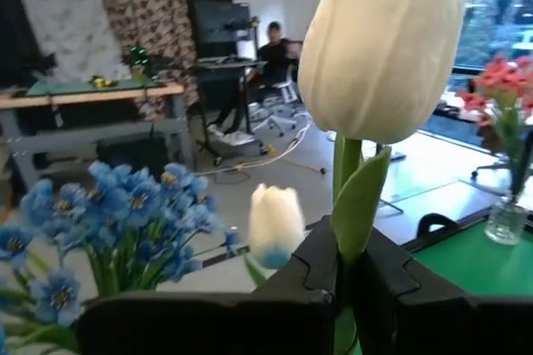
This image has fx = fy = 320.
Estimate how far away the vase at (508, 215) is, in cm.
68.1
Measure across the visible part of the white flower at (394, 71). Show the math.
Actual size ≈ 3.7 cm
Edges: (299, 71), (450, 71)
Apparent size = 450 - 299 = 151 px
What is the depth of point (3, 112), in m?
2.17
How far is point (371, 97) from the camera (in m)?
0.07
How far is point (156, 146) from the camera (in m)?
2.54
